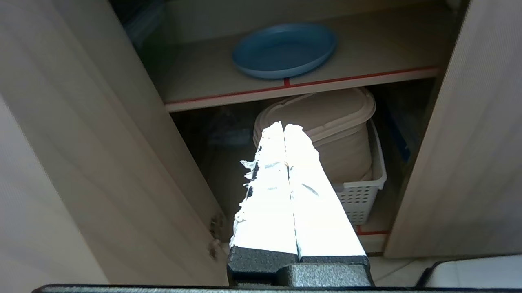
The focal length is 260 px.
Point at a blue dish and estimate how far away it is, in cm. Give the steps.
Pixel: (285, 50)
Edges: (232, 58), (336, 43)
Apparent span = sqrt((336 - 232)**2 + (58 - 43)**2) = 105 px
Physical span ~ 19.3 cm
Distance from the camera = focal length * physical span / apparent span = 260 * 19.3 / 105 = 47.8 cm
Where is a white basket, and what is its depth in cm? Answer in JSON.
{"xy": [356, 192], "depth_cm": 56.1}
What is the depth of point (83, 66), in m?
0.294
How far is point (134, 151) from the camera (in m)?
0.368
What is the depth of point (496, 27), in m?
0.246
